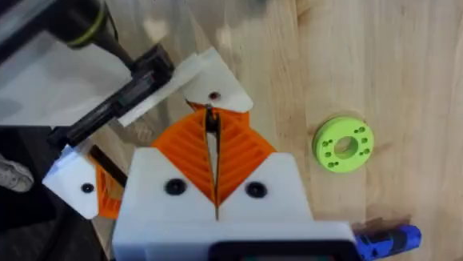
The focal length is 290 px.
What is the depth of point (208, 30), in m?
0.380
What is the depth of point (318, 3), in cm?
38.2
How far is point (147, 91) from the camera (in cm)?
20.3
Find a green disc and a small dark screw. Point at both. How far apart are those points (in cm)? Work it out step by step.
Green disc: pixel (344, 141), depth ≈ 45.3 cm
Small dark screw: pixel (174, 185), depth ≈ 13.9 cm
Difference across the image ≈ 22.3 cm
Depth difference = 45.3 − 13.9 = 31.4 cm
Total distance = √(difference across the image² + depth difference²) = √(22.3² + 31.4²) = 38.5 cm
